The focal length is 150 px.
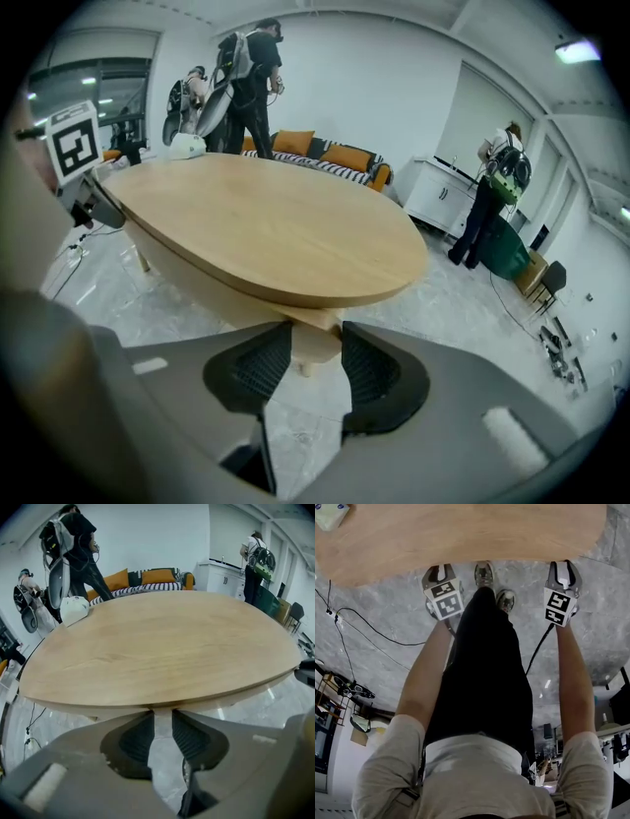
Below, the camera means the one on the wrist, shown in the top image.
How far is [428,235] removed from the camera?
1.538 meters

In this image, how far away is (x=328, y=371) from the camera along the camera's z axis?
0.398 meters

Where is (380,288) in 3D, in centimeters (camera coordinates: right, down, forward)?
(4.9, 3.0, 11.0)

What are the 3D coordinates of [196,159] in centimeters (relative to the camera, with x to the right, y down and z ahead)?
(-42.1, -31.4, 37.9)

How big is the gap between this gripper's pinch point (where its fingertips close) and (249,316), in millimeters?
53

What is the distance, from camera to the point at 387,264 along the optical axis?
138mm

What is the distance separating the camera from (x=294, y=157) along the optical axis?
1410 millimetres

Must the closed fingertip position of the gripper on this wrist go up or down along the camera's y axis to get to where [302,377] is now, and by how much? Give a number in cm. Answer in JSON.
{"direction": "down", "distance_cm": 33.3}

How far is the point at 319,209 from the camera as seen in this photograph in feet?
0.680

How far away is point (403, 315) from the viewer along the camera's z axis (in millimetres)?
628

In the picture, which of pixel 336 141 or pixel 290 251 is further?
pixel 336 141

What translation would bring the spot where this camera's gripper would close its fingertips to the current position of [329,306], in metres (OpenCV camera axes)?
(0.016, -0.013, -0.004)

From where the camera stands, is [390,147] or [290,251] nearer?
[290,251]

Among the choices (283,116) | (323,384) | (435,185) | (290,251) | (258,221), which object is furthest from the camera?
(283,116)

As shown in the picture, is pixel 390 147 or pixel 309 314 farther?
pixel 390 147

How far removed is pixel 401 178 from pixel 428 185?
0.499m

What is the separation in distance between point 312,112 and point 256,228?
2215mm

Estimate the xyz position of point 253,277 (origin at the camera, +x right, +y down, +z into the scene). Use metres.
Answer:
(-0.044, 0.018, 0.095)

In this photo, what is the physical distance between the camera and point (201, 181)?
0.715ft

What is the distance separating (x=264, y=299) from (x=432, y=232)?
2205 millimetres

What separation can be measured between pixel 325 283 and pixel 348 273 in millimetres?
24

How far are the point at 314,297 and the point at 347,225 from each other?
117 millimetres

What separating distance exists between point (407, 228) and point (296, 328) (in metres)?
0.234

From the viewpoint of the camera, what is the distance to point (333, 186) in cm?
34.1

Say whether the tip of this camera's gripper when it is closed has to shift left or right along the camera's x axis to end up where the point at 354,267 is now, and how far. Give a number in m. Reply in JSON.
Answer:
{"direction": "right", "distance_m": 0.037}

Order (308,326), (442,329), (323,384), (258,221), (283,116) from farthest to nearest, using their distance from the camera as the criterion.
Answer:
(283,116), (442,329), (323,384), (258,221), (308,326)

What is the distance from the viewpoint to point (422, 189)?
4.197ft
